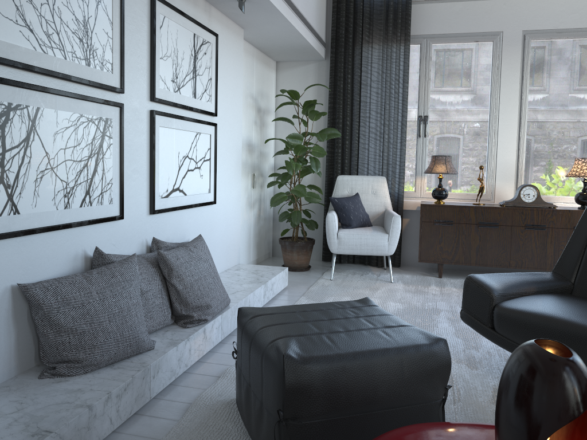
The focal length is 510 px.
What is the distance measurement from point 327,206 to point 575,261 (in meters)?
2.60

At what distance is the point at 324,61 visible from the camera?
4.76 m

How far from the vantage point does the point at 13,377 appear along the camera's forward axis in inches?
68.3

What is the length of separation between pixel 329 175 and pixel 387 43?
1268mm

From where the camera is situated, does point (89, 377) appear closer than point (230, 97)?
Yes

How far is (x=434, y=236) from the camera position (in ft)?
13.5

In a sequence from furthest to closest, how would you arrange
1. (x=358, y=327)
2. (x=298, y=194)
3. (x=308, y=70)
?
(x=308, y=70) → (x=298, y=194) → (x=358, y=327)

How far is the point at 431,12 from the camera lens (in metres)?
4.49

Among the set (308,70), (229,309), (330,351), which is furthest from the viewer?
(308,70)

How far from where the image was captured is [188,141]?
291cm

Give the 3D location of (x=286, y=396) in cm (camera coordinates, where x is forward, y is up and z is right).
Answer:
(139, -54, -2)

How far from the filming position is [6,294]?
5.57 feet

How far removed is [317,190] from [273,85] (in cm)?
115

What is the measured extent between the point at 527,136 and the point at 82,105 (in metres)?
3.70

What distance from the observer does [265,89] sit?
4597 millimetres

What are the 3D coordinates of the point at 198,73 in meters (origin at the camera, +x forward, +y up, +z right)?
(2.99, 0.75, -0.56)

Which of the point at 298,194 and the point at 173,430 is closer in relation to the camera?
the point at 173,430

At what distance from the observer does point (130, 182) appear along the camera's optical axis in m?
2.39

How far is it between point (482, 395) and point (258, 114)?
10.0ft

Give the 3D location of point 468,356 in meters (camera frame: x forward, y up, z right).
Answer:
(2.44, -0.75, 0.84)

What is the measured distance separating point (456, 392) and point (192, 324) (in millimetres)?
1163

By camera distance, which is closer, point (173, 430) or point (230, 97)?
point (173, 430)

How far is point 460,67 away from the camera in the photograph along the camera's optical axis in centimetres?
448
